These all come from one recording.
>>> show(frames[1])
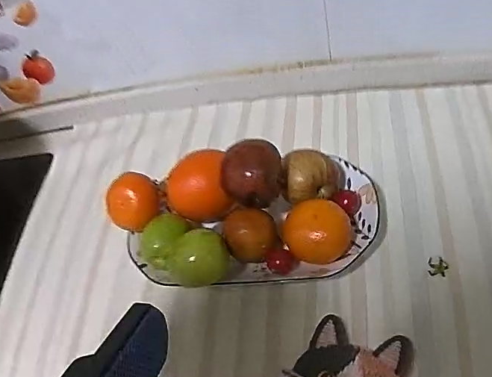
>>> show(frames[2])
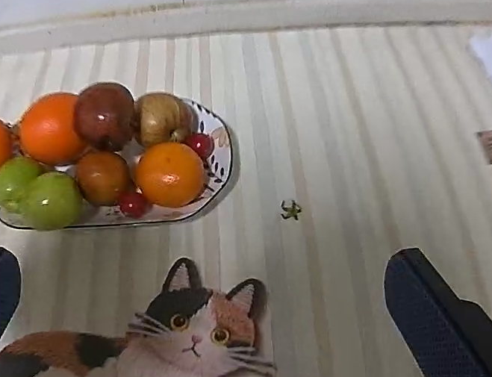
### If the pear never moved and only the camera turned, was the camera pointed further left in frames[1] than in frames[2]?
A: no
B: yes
B

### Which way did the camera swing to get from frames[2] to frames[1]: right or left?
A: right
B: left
B

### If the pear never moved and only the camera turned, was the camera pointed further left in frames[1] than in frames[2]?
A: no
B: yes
B

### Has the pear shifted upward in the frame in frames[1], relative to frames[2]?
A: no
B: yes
A

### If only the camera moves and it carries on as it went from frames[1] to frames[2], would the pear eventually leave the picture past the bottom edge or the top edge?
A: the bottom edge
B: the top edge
B

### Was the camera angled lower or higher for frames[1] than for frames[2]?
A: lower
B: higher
B

